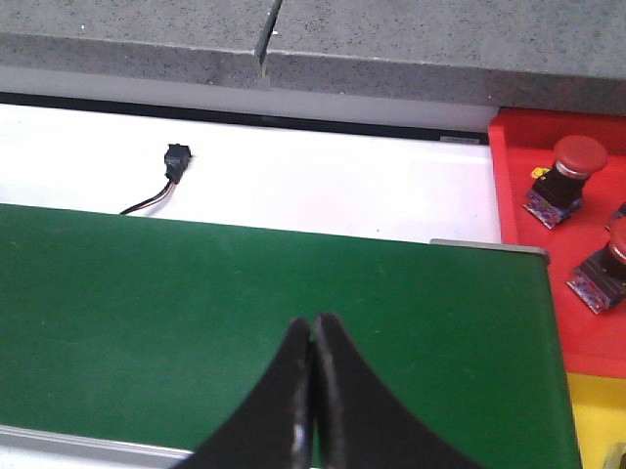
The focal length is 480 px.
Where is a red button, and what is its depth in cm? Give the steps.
Location: (581, 153)
Opposite edges: (556, 154), (606, 154)
Apparent span = 606 - 556 = 50 px
Real span: about 3.6 cm
Depth = focal length * real span / apparent span = 480 * 3.6 / 50 = 34.6 cm
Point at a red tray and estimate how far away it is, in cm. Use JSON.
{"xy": [524, 136], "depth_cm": 45.8}
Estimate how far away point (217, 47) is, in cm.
42.2
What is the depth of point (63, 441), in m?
0.264
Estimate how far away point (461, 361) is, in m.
0.283
